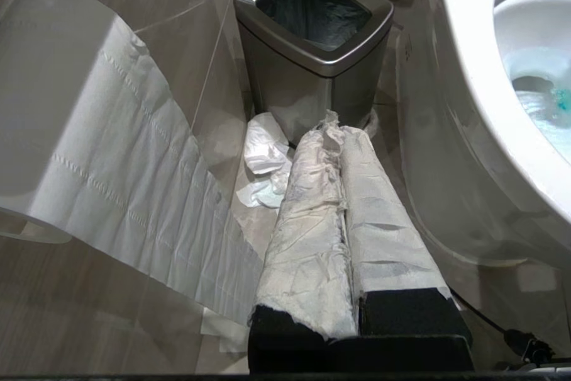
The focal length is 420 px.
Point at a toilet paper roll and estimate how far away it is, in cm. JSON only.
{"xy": [36, 116], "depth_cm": 15.5}
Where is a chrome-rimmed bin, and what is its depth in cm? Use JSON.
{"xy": [314, 48], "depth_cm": 59.2}
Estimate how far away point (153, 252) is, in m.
0.241
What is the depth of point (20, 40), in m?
0.163
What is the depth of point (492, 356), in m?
0.686
